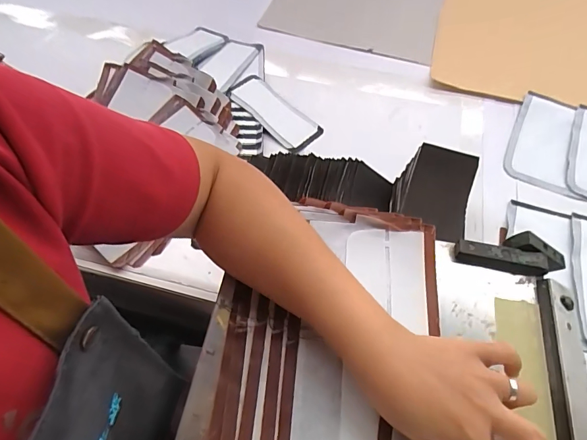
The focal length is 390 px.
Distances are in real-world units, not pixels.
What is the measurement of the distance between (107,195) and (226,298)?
15.1cm

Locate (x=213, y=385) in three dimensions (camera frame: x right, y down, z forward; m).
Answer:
(-0.064, 0.132, 0.313)

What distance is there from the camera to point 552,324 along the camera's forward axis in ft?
1.085

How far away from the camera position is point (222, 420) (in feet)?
0.975

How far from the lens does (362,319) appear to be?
0.277 m

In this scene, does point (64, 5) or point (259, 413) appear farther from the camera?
point (64, 5)

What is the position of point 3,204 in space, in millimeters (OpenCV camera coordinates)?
(-139, -7, 189)

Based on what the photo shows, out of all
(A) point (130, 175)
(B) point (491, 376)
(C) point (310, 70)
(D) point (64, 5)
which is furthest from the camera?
(D) point (64, 5)

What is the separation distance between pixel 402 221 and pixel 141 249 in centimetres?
33.0

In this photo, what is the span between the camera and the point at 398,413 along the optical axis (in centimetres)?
26.5

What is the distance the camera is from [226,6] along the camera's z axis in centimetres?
83.9

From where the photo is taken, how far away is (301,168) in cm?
53.5

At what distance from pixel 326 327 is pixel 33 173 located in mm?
204

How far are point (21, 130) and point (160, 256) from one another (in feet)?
1.107

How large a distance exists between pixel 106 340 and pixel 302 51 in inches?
28.00

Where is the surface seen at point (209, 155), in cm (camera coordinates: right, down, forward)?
(-7.0, -5.5, 33.1)

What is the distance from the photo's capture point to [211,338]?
1.090 feet

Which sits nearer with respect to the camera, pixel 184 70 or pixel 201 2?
pixel 184 70

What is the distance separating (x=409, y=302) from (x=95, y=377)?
248 mm

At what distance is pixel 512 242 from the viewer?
372mm

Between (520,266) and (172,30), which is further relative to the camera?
(172,30)

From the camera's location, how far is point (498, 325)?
13.55 inches

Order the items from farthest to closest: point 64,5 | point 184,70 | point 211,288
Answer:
point 64,5 → point 184,70 → point 211,288
